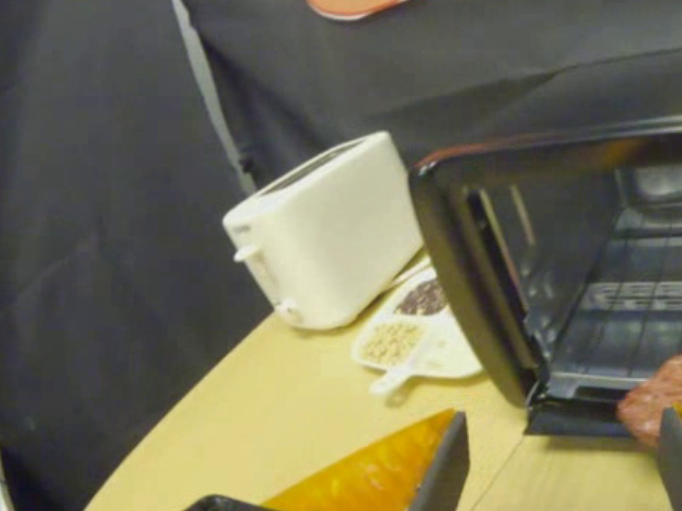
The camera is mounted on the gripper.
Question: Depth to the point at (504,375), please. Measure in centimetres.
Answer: 24.8

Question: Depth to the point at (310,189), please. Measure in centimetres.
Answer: 48.2

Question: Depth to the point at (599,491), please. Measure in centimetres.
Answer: 19.5

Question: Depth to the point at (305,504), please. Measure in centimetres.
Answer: 10.0

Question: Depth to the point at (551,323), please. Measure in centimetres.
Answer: 25.6

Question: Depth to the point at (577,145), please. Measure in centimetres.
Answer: 14.7

